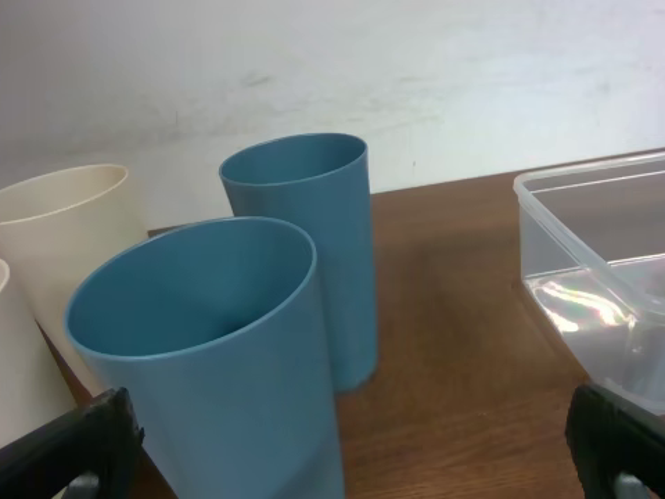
* **the point at <234, 122> vs the point at <568, 266> farther:** the point at <234, 122>
* **the point at <306, 283> depth estimate:** 16.4 cm
* **deeper object, the point at <153, 344> vs the point at <299, 293>:** the point at <153, 344>
* **distance from camera to the point at <191, 340>:** 23.4 cm
* **estimated 3D distance, the point at <306, 283> to the point at <234, 122>:** 47.1 cm
* **distance from camera to the point at <371, 108>:** 58.7 cm
* **distance between the point at <371, 108> and the point at <153, 344>:** 45.7 cm
* **est. distance the point at <191, 340> to the point at <568, 266>:** 24.4 cm
